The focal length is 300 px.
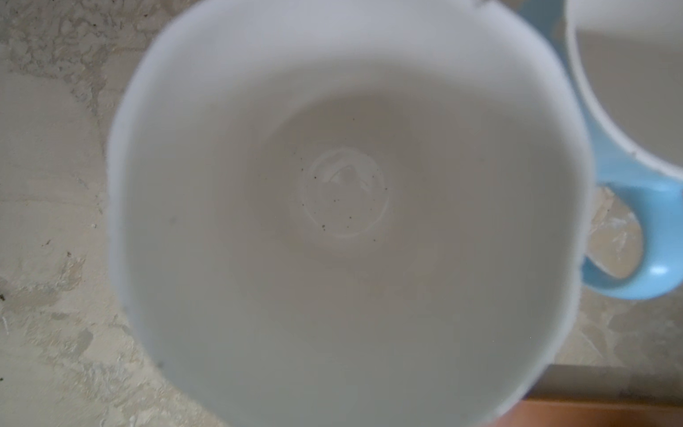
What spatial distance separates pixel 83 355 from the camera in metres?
0.194

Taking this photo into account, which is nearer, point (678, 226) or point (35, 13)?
point (678, 226)

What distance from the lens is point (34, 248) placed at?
0.627 ft

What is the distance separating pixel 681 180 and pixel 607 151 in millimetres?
17

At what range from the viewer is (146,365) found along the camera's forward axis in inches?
7.60

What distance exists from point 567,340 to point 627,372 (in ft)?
0.125

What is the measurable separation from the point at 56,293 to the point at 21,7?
0.593 feet

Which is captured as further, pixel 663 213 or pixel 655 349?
pixel 655 349

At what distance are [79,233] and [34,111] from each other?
0.270 feet

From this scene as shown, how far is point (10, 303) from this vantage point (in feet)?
0.633

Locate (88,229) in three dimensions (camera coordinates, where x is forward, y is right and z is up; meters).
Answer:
(0.190, -0.167, -0.010)

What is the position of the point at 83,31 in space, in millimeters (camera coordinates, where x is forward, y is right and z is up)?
(185, -170, 112)

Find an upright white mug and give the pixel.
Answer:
(349, 202)

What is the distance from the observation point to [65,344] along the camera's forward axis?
193 millimetres

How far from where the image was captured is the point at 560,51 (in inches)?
3.18

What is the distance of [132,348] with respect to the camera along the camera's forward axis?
0.632ft

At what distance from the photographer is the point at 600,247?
186 millimetres
